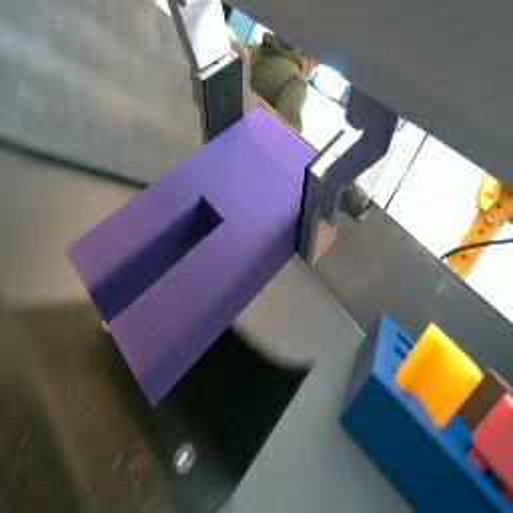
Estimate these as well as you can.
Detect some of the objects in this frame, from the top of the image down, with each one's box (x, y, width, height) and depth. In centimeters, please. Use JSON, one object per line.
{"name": "black curved metal part", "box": [321, 86, 78, 136], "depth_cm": 13.4}
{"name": "black curved metal part", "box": [0, 303, 307, 210], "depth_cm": 13.6}
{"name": "blue block holder", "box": [341, 313, 172, 200], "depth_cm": 25.9}
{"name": "yellow plastic block", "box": [395, 323, 88, 106], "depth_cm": 29.1}
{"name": "brown block", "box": [459, 369, 54, 62], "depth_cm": 32.7}

